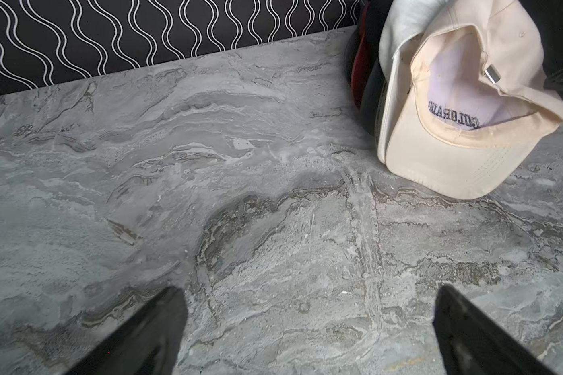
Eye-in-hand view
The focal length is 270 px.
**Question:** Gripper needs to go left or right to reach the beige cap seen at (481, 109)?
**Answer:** I'd say right.

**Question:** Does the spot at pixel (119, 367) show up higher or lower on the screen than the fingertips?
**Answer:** In the camera image, the spot at pixel (119, 367) appears lower than the fingertips.

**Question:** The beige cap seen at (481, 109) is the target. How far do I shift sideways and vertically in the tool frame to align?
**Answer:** It's 24.7 centimeters right and 4.0 centimeters down in the gripper's frame.

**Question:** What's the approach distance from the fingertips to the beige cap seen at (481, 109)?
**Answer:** About 31.0 centimeters, forward only.

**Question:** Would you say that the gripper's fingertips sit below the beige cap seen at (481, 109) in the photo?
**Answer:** Yes.

